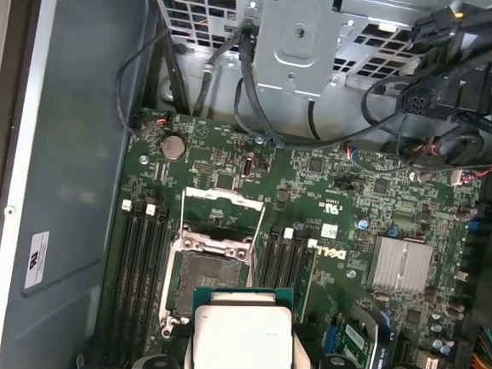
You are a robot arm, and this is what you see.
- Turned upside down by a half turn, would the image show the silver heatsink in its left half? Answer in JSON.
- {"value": "yes"}
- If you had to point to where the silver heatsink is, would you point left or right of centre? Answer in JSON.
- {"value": "right"}
